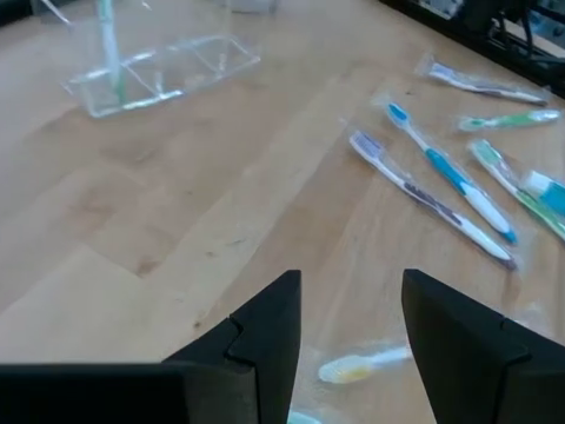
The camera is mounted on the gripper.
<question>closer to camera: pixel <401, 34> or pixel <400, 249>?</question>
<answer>Pixel <400, 249></answer>
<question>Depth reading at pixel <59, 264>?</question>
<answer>0.242 metres</answer>
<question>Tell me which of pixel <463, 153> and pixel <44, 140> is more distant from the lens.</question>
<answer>Pixel <463, 153></answer>
